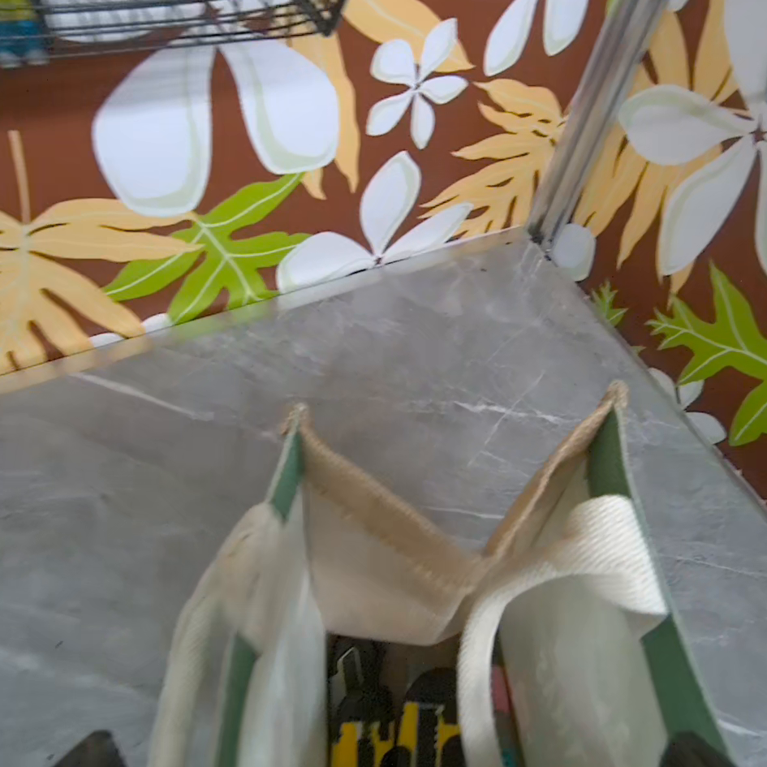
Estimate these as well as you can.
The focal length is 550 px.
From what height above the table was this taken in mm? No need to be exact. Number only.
393
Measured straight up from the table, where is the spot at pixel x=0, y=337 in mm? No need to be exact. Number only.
17
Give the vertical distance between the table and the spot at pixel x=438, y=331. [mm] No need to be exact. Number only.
0
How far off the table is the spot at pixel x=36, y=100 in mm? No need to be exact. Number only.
181
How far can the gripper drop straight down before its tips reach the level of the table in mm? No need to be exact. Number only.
286
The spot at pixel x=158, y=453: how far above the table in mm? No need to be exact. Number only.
0
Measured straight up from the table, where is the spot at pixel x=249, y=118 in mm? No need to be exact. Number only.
152
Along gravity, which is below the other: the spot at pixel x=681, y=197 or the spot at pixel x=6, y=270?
spot at pixel x=6, y=270
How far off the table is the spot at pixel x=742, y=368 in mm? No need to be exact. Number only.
36
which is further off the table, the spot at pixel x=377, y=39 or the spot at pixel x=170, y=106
spot at pixel x=377, y=39
